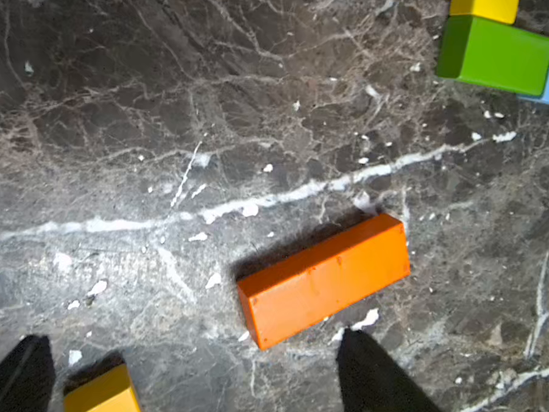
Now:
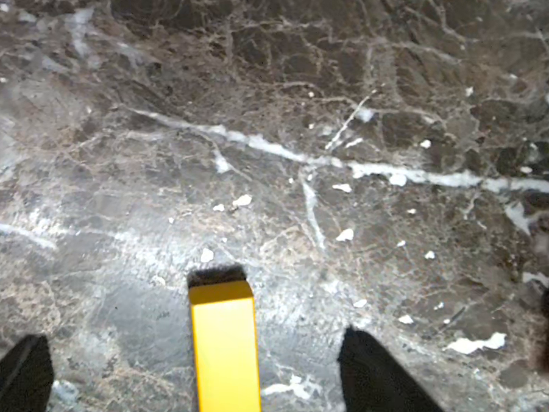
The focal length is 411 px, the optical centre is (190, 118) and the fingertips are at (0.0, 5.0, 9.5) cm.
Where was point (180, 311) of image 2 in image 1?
out of view
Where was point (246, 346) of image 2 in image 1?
out of view
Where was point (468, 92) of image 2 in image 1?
[296, 107]
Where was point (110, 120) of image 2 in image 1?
out of view
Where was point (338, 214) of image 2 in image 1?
[200, 263]
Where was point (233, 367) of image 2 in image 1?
out of view
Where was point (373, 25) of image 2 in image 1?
[188, 69]
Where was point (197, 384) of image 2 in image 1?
out of view
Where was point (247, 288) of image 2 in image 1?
[125, 373]
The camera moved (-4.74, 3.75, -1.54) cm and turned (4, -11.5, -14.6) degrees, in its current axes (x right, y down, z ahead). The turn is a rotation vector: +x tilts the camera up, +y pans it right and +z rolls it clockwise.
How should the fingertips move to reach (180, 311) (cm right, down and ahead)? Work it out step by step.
Same point in image 1: out of view, so can't triangulate
Estimated depth ≈ 20.1 cm
Right of the camera ≈ -0.5 cm
Down from the camera ≈ 8.8 cm
Offset = (right, down, depth) − fingertips = (-0.5, 8.8, 20.1) − (0.0, 5.0, 9.5) = (-0.5, 3.8, 10.6) cm
If I closed now, would that point be between the fingertips? no
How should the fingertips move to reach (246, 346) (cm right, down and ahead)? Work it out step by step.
Same point in image 1: out of view, so can't triangulate
Estimated depth ≈ 18.9 cm
Right of the camera ≈ 2.6 cm
Down from the camera ≈ 9.8 cm
Offset = (right, down, depth) − fingertips = (2.6, 9.8, 18.9) − (0.0, 5.0, 9.5) = (2.6, 4.8, 9.4) cm
If I closed now, would that point be between the fingertips? no
